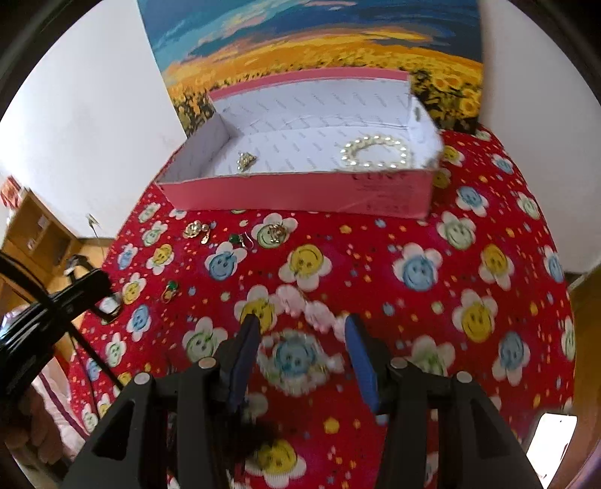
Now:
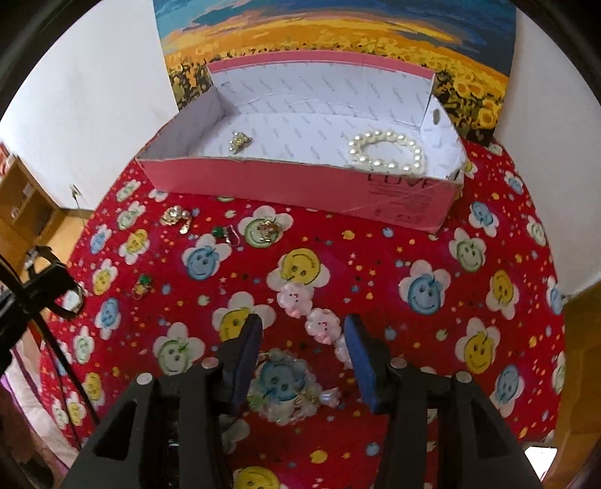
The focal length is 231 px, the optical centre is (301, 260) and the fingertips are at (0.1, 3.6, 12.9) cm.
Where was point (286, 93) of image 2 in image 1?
[282, 112]
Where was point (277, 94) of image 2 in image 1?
[274, 113]
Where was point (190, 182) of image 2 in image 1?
[206, 200]
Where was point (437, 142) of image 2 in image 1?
[421, 138]
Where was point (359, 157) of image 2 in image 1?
[350, 162]
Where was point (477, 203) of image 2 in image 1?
[465, 187]
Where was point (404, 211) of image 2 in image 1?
[392, 203]
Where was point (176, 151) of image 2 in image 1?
[190, 173]
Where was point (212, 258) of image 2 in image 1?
[231, 261]
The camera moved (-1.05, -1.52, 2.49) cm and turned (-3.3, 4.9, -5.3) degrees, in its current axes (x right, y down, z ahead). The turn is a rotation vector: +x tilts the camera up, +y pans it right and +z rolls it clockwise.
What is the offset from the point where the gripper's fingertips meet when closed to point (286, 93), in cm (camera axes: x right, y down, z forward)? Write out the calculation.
Match in image 1: (282, 112)
Lens distortion: too large to triangulate
Depth by eye ≈ 23.1 cm
Right of the camera ≈ -1.9 cm
Down from the camera ≈ -20.8 cm
From the fingertips = (right, down, depth) - fingertips = (-1.9, -20.8, 23.1) - (0.1, 3.6, 12.9) = (-2.0, -24.4, 10.2) cm
Between the fingers? no
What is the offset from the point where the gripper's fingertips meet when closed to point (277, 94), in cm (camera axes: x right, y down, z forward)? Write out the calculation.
Match in image 1: (274, 113)
Lens distortion: too large to triangulate
Depth by eye ≈ 23.4 cm
Right of the camera ≈ -3.0 cm
Down from the camera ≈ -21.0 cm
From the fingertips = (right, down, depth) - fingertips = (-3.0, -21.0, 23.4) - (0.1, 3.6, 12.9) = (-3.1, -24.6, 10.5) cm
Between the fingers? no
